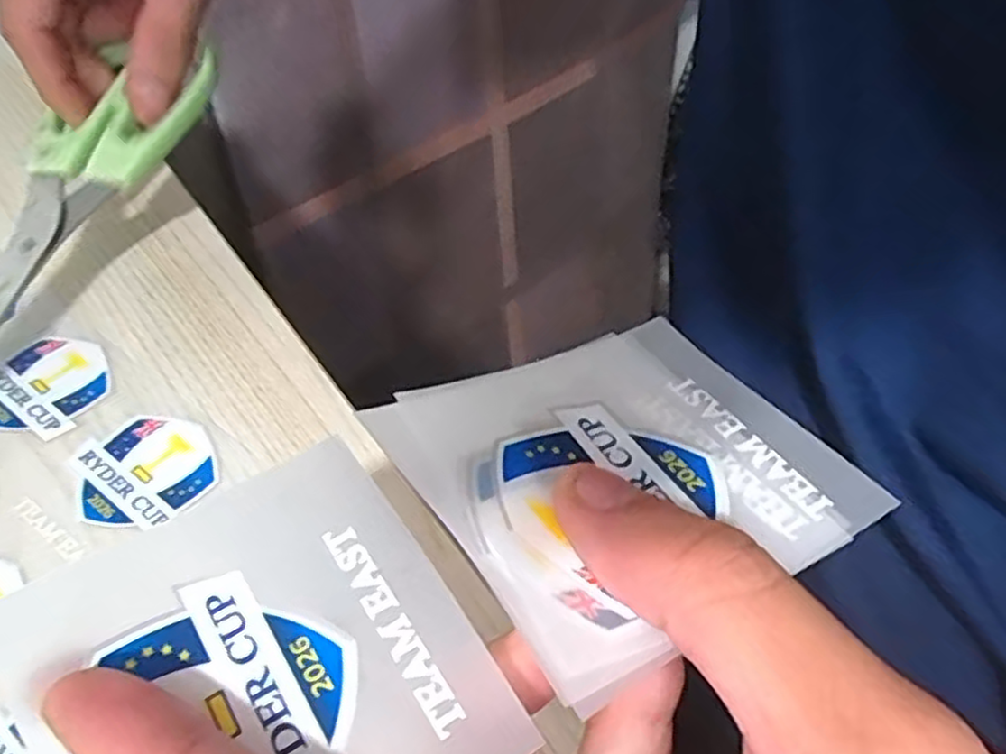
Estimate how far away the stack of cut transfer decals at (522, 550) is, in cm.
13.9
